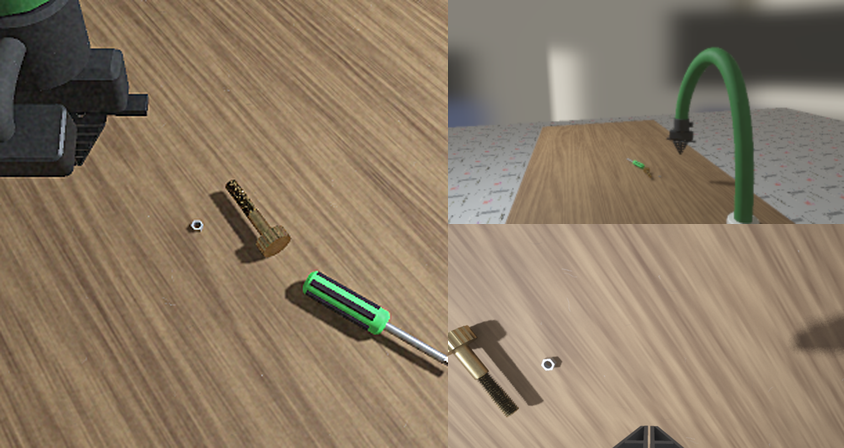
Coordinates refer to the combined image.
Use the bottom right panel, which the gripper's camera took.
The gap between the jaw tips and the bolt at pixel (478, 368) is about 0.161 m.
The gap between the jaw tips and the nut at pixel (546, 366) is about 0.137 m.
